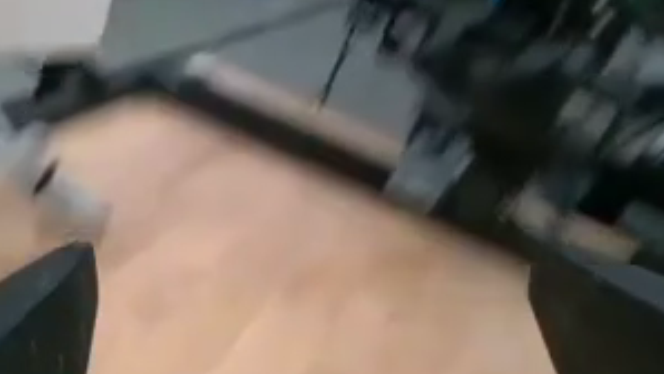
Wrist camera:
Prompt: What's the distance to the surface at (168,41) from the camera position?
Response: I'd say 3279 mm.

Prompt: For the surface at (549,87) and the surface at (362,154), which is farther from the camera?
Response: The surface at (362,154) sits farther back.

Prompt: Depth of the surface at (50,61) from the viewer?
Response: The depth is 680 mm.

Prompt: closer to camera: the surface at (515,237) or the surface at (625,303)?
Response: The surface at (625,303), I think.

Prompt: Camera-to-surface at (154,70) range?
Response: Close to 771 mm.

